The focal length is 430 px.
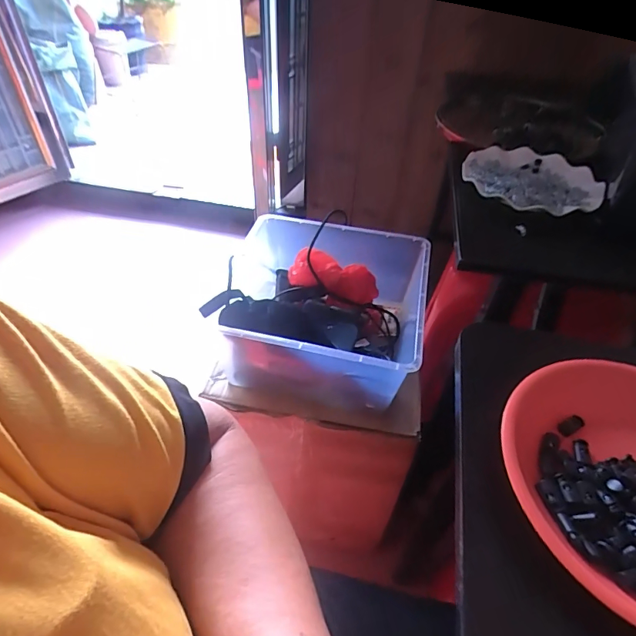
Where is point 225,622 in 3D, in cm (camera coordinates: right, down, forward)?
(-4.4, 14.6, 20.6)

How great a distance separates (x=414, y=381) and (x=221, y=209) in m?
1.500

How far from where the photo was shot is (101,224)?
198.2 cm

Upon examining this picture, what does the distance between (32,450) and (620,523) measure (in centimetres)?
32.8

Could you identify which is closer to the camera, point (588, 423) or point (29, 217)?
point (588, 423)

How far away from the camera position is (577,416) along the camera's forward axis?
0.336m

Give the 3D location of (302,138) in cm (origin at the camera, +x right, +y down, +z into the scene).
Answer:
(-6.8, -77.7, 186.1)

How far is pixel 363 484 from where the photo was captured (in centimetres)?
72.5

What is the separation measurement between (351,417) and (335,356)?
14.1 cm

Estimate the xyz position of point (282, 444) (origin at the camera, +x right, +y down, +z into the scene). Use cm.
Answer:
(-5.6, 20.2, 68.7)

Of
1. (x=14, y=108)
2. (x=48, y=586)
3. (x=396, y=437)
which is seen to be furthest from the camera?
(x=14, y=108)

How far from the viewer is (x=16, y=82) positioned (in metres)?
1.591

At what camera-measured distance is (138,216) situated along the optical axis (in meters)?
1.960

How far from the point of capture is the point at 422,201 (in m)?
1.438

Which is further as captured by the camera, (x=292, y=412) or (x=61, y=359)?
(x=292, y=412)

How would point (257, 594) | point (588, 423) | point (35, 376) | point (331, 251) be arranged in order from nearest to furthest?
point (35, 376), point (257, 594), point (588, 423), point (331, 251)

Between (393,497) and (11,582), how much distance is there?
26.79 inches

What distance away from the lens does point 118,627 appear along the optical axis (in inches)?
6.05

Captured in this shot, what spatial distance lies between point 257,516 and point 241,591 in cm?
4.1

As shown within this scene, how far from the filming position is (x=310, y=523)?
85.2 cm

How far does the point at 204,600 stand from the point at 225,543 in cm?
2.7

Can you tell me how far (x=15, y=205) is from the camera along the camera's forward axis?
191.7 centimetres
